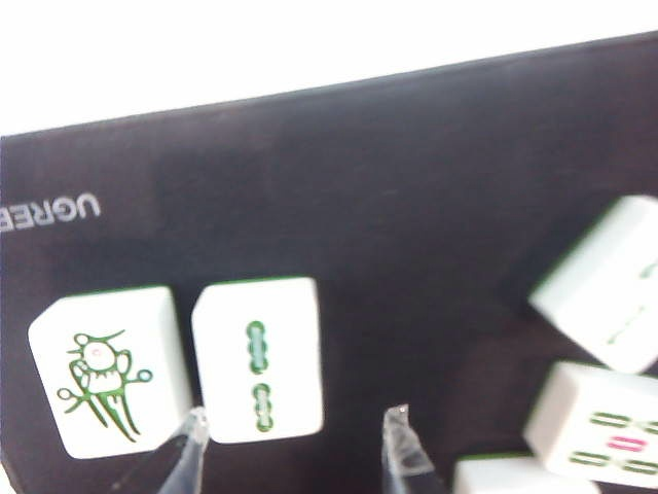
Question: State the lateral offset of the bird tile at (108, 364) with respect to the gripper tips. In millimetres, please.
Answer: left by 53 mm

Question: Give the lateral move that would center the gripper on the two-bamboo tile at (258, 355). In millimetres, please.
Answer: left by 13 mm

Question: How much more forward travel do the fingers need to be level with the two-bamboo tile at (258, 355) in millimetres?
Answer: 34 mm

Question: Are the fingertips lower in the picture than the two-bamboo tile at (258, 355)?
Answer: yes

